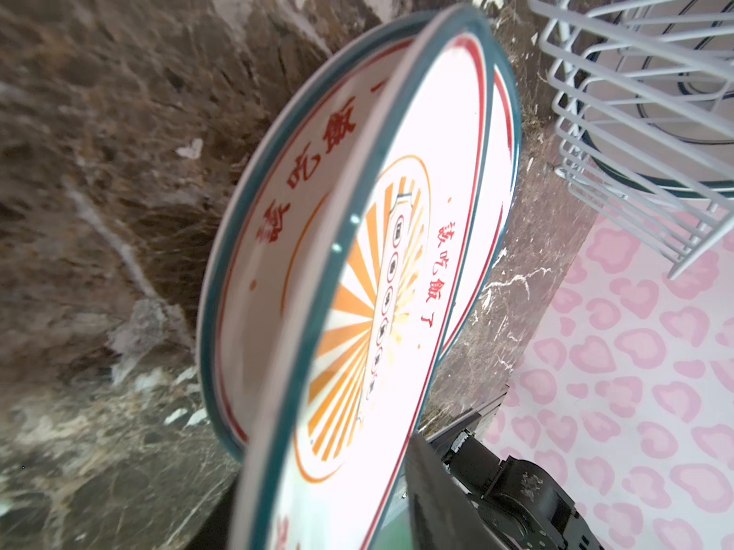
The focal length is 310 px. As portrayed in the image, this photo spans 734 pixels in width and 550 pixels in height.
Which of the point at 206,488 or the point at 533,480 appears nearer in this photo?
the point at 206,488

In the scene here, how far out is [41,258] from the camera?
0.068 metres

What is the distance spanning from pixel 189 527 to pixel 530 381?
0.768m

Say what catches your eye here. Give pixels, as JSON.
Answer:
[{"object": "central strip", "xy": [384, 305]}]

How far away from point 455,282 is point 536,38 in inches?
5.84

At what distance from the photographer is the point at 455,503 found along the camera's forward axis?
72 millimetres

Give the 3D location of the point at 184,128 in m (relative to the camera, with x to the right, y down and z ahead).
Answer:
(-0.049, -0.037, 0.080)

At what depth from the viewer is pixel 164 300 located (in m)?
0.093

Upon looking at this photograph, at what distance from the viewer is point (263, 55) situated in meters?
0.087

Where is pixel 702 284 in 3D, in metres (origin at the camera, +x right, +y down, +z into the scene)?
(0.605, 0.016, 0.610)

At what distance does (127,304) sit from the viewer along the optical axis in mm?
86

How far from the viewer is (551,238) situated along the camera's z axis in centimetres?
43.4

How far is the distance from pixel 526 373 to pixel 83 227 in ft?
2.757

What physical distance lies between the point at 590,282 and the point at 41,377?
0.843 meters

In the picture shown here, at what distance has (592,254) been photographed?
0.705 meters

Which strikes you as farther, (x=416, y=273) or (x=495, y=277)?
(x=495, y=277)

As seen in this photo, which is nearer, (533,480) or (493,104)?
(493,104)

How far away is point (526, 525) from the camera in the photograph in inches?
15.24
